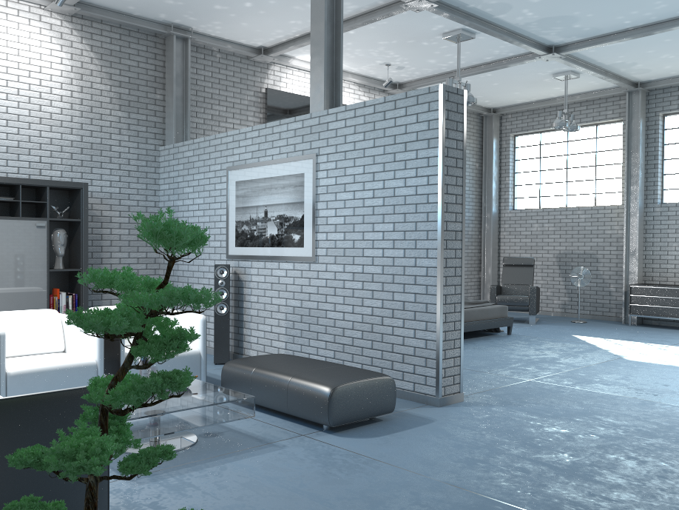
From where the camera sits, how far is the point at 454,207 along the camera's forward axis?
17.1 ft

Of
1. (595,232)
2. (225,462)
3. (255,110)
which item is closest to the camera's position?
(225,462)

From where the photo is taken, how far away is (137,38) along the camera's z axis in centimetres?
812

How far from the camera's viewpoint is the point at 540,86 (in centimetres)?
1122

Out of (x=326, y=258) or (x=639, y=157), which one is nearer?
(x=326, y=258)

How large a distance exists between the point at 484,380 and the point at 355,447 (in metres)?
2.46

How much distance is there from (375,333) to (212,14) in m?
4.56

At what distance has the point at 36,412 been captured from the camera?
2488mm

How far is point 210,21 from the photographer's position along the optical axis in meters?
8.08

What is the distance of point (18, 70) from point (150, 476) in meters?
5.51

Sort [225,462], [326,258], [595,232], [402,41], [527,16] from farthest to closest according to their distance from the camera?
1. [595,232]
2. [402,41]
3. [527,16]
4. [326,258]
5. [225,462]

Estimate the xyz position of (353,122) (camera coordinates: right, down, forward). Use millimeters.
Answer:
(120, -1166, 5797)

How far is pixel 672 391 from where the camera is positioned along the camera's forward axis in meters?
5.80

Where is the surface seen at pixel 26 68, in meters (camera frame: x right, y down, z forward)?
(-3.47, -2.07, 7.23)

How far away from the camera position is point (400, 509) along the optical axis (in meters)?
3.08

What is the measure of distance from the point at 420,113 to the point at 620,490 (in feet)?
10.1

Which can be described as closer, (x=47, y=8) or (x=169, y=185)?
(x=47, y=8)

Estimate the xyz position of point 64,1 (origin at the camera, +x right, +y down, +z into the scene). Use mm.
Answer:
(-2793, -2578, 6641)

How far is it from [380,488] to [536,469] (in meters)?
0.95

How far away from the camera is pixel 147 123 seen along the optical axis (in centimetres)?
824

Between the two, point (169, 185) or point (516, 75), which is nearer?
point (169, 185)

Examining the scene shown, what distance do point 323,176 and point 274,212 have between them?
0.77 meters

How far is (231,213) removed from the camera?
7.15 m
